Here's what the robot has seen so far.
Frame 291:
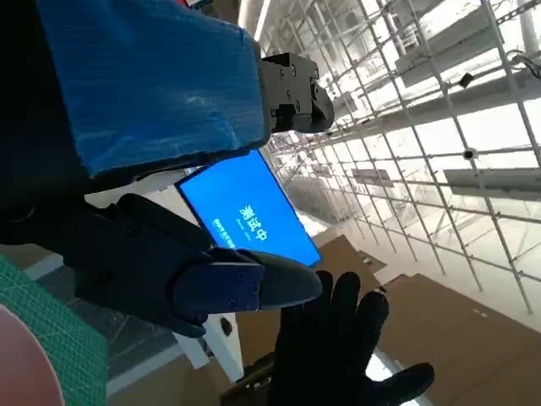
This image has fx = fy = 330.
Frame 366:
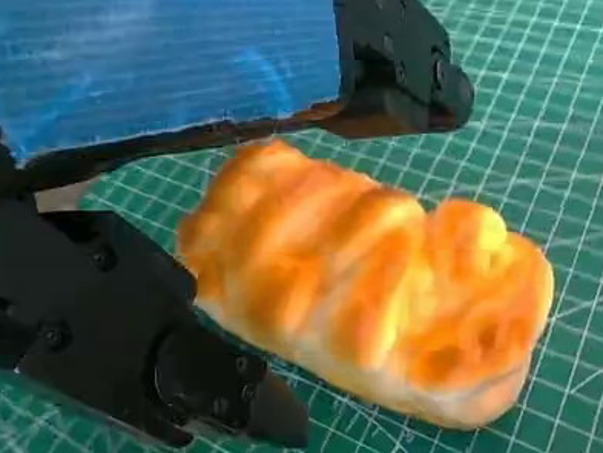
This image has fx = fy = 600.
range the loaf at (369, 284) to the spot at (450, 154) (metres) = 0.09
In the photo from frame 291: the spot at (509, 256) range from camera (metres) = 2.95
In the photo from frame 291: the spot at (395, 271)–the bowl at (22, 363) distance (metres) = 4.44
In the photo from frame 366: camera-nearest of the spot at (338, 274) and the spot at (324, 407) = spot at (338, 274)
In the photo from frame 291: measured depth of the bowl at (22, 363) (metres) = 0.27
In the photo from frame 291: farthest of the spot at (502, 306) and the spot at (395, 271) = spot at (395, 271)
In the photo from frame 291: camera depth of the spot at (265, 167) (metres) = 1.31
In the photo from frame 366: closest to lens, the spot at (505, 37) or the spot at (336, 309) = spot at (336, 309)
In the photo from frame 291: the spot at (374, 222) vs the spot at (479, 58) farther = spot at (374, 222)
